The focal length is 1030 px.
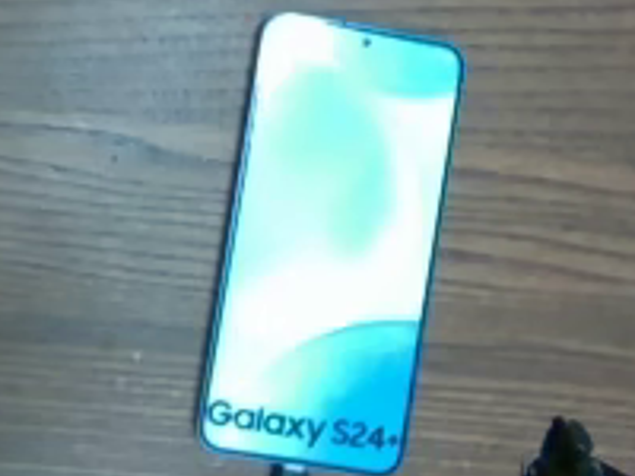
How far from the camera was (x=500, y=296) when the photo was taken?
1.362 feet

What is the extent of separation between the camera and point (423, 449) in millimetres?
409

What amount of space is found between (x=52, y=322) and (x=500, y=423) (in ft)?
0.561

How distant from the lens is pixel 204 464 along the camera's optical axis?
38.3cm

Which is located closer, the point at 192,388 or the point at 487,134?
the point at 192,388

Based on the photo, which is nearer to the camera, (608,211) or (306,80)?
(306,80)

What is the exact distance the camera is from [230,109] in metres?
0.376

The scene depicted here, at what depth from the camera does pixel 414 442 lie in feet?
1.339

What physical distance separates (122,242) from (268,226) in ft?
0.172

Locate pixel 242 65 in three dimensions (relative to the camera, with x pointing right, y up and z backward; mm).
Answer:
(-27, 63, -377)

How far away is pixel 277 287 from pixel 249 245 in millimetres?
18

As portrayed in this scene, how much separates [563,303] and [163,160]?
0.160 meters

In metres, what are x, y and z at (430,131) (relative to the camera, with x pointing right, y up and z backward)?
(0.038, 0.039, -0.392)

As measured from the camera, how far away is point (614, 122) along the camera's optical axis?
1.396 ft

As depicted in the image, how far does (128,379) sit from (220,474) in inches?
1.90

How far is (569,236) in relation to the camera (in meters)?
0.423

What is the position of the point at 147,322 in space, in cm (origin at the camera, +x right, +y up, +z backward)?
(-6.1, -3.0, -37.2)

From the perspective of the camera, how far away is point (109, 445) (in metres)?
0.371

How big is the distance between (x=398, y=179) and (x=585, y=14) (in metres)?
0.099

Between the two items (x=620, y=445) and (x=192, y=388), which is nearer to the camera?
(x=192, y=388)

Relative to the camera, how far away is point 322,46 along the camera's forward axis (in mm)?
378
